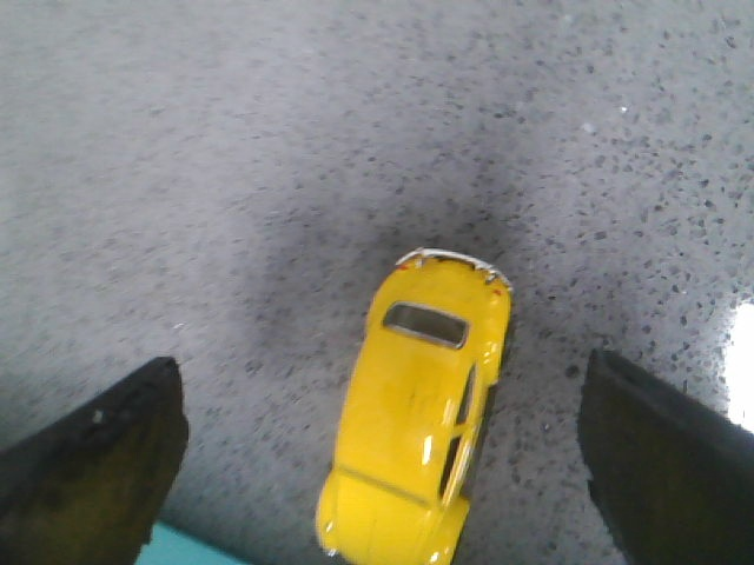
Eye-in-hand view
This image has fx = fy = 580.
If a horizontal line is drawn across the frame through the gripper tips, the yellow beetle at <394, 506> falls below it.
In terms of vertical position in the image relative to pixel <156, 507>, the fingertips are further up.
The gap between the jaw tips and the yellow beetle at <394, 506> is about 6.5 cm.
